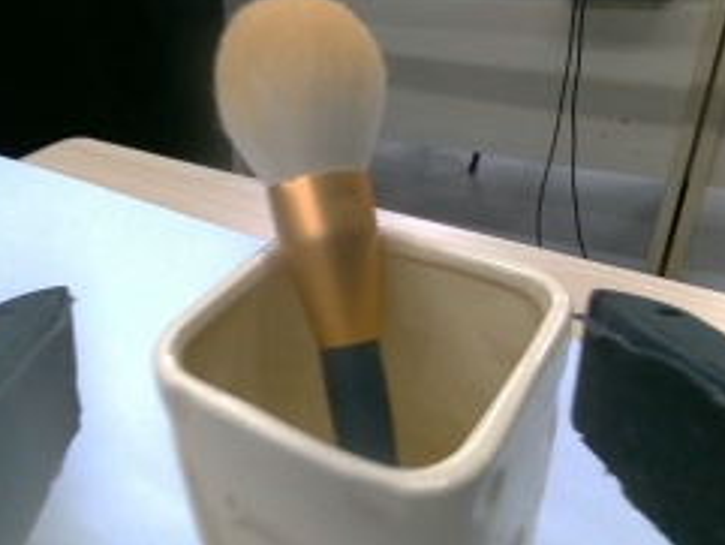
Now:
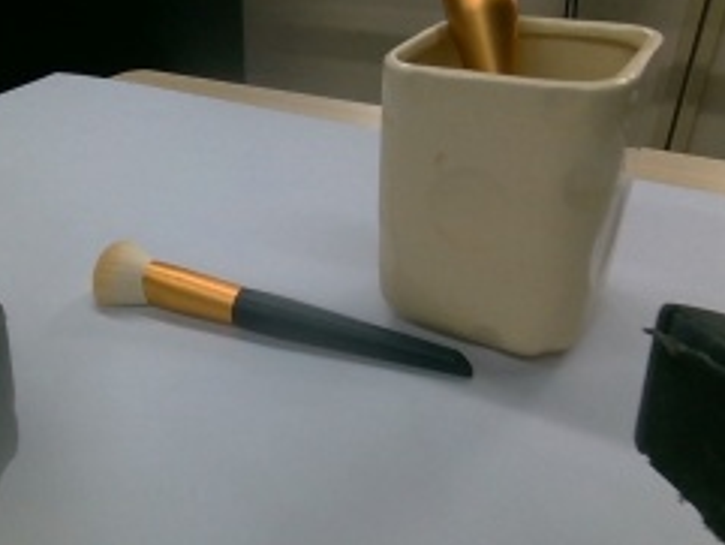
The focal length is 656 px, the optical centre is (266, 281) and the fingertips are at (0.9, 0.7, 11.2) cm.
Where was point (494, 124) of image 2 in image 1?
[287, 494]
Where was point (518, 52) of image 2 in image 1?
[379, 291]
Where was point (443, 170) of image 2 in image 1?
[238, 515]
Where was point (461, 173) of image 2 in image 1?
[261, 530]
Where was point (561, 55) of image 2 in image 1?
[439, 297]
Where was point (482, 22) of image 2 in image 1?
[324, 260]
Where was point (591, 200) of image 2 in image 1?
out of view
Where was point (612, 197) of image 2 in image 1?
out of view
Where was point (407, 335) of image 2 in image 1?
out of view
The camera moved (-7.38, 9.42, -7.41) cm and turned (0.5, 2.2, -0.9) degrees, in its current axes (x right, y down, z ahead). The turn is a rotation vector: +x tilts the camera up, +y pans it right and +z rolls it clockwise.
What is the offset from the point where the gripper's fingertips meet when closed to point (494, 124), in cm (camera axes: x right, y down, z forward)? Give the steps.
Same point in image 1: (287, 494)
Lens distortion: small
Without the rotation = (287, 494) rotated by (-0.5, -2.2, 0.9) degrees = (258, 500)
Parallax in y = 500 - 124 = 376 px
Pixels from centre = 500 - 281 = 219 px
Depth = (focal length * move down - pixels from centre * move ahead) / parallax = (656 * 9.42 - 219 * (-7.41)) / 376 = (6179.52 - (-1622.79)) / 376 = 7802.31 / 376 = 20.8 cm
Right of the camera = (x - centre x) * depth / focal length = (494 - 266) * 20.8 / 656 = 7.2 cm
Down from the camera = (y - centre y) * depth / focal length = (124 - 281) * 20.8 / 656 = -5.0 cm
From the fingertips = (right, down, depth) - fingertips = (7.2, -5.0, 20.8) - (0.9, 0.7, 11.2) = (6.3, -5.7, 9.6) cm
If I closed now, would that point be between the fingertips? no
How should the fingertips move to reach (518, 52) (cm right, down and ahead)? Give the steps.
Same point in image 1: (379, 291)
Lens distortion: small
Without the rotation = (379, 291) rotated by (-0.5, -2.2, 0.9) degrees = (353, 298)
Parallax in y = 298 - 52 = 246 px
Pixels from centre = 298 - 281 = 17 px
Depth = (focal length * move down - pixels from centre * move ahead) / parallax = (656 * 9.42 - 17 * (-7.41)) / 246 = (6179.52 - (-125.97)) / 246 = 6305.49 / 246 = 25.6 cm
Right of the camera = (x - centre x) * depth / focal length = (518 - 266) * 25.6 / 656 = 9.8 cm
Down from the camera = (y - centre y) * depth / focal length = (52 - 281) * 25.6 / 656 = -8.9 cm
From the fingertips = (right, down, depth) - fingertips = (9.8, -8.9, 25.6) - (0.9, 0.7, 11.2) = (8.9, -9.6, 14.4) cm
If I closed now, would that point be between the fingertips? no
